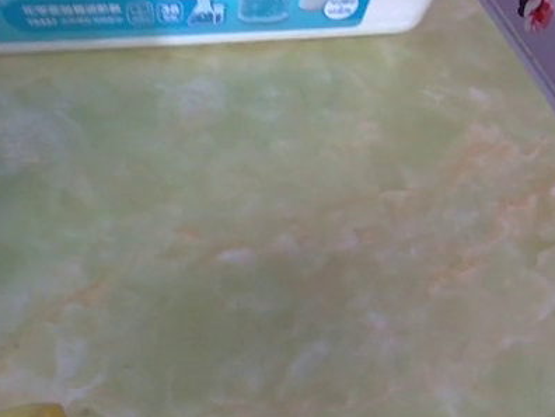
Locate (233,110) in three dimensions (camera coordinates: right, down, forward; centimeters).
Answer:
(-2.2, -5.0, 27.9)

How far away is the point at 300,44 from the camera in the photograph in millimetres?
308

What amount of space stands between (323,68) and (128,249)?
14.5cm

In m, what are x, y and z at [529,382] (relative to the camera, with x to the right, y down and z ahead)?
(0.109, 0.076, 0.227)

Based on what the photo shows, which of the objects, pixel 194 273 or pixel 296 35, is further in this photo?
pixel 296 35

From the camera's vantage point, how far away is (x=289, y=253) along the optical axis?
24.4cm

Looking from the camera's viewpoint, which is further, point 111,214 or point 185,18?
point 185,18

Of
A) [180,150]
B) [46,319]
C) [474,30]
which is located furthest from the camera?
[474,30]

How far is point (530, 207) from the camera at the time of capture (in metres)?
0.273

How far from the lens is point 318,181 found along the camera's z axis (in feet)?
0.868

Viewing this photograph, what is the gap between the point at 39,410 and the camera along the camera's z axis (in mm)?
90

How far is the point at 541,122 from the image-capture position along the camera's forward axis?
0.304 meters

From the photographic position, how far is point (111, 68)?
28.2 centimetres

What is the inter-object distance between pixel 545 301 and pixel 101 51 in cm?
25.2

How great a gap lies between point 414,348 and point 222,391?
0.082m

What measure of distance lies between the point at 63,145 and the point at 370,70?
16.5 cm

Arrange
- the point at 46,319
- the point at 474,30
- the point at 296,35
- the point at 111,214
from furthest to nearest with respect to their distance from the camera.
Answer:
the point at 474,30 > the point at 296,35 > the point at 111,214 > the point at 46,319

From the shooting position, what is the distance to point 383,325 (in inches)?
9.14

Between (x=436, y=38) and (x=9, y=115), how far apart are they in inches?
9.37

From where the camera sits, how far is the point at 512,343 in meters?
0.235

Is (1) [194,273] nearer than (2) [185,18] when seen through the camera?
Yes

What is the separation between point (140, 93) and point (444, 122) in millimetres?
161

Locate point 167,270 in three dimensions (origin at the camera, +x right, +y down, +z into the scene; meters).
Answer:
(-0.046, 0.026, 0.233)
